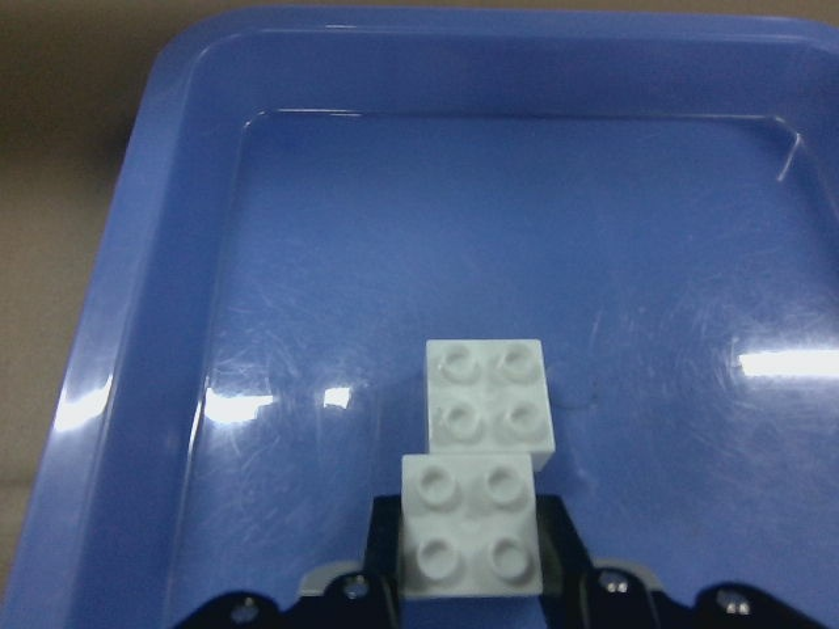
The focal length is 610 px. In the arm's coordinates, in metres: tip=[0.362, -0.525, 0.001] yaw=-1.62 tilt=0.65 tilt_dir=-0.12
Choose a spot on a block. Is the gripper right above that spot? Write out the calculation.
Block: at (469, 543)
Where the gripper would land: (468, 538)
Offset right in the image ~ -0.002 m
Offset up in the image ~ -0.005 m
Image right, in the arm's axes = (cos(yaw), sin(yaw)) = (cos(-1.62), sin(-1.62)) = (-0.049, -0.999)
Image up, in the arm's axes = (-sin(yaw), cos(yaw)) = (0.999, -0.049)
Move = offset right * image right + offset up * image up = -0.002 * (-0.049, -0.999) + (-0.005) * (0.999, -0.049) = (-0.005, 0.002) m
New position = tip + move = (0.362, -0.525) + (-0.005, 0.002) = (0.357, -0.523) m
Length of the move = sqrt((-0.005)**2 + 0.002**2) = 0.005 m
Lined up (within 0.02 m)? 0.005 < 0.02, so yes
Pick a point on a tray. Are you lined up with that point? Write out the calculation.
Tray: at (357, 184)
Where the gripper would land: (468, 538)
Offset right in the image ~ -0.035 m
Offset up in the image ~ 0.121 m
Image right, in the arm's axes = (cos(yaw), sin(yaw)) = (cos(-1.62), sin(-1.62)) = (-0.049, -0.999)
Image up, in the arm's axes = (-sin(yaw), cos(yaw)) = (0.999, -0.049)
Move = offset right * image right + offset up * image up = -0.035 * (-0.049, -0.999) + 0.121 * (0.999, -0.049) = (0.123, 0.029) m
New position = tip + move = (0.362, -0.525) + (0.123, 0.029) = (0.485, -0.496) m
Length of the move = sqrt(0.123**2 + 0.029**2) = 0.126 m
Lined up (within 0.02 m)? 0.126 >= 0.02, so no
